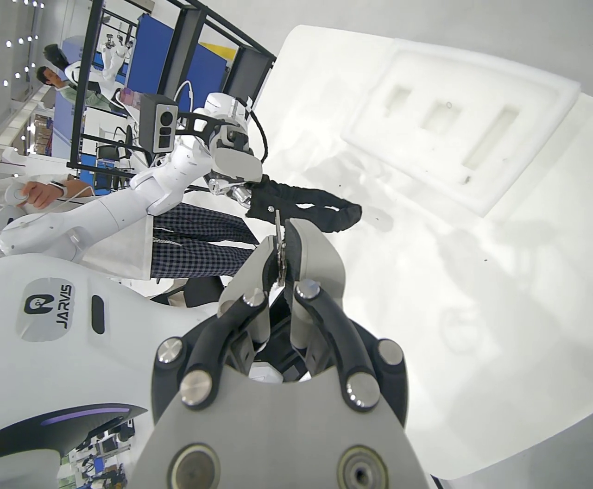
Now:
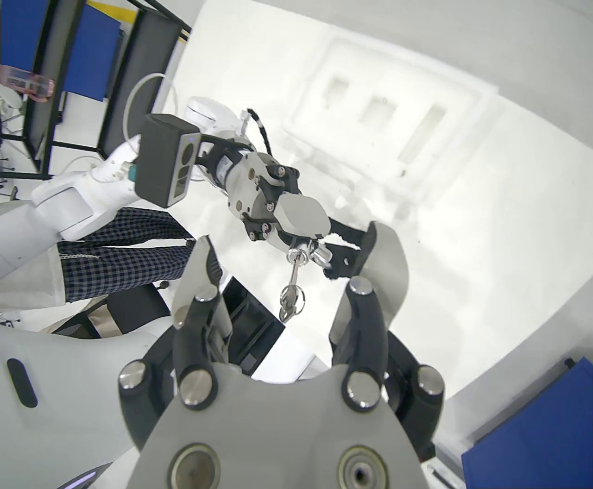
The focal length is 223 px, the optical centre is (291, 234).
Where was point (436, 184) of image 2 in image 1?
[509, 194]
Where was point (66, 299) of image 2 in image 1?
[151, 274]
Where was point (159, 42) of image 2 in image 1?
[252, 74]
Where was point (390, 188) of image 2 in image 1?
[451, 196]
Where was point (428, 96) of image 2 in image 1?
[499, 97]
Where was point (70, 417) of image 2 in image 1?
[123, 353]
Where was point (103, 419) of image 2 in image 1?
[147, 366]
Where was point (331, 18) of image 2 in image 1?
[412, 39]
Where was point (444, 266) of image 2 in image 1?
[516, 292]
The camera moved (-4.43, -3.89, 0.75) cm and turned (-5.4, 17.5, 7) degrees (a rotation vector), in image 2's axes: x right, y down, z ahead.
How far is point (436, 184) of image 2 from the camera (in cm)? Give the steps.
Same point in image 1: (509, 194)
Lens distortion: too large to triangulate
Estimated depth ≈ 38.0 cm
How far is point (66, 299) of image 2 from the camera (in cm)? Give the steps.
Same point in image 1: (151, 274)
Lens distortion: too large to triangulate
Estimated depth ≈ 64.2 cm
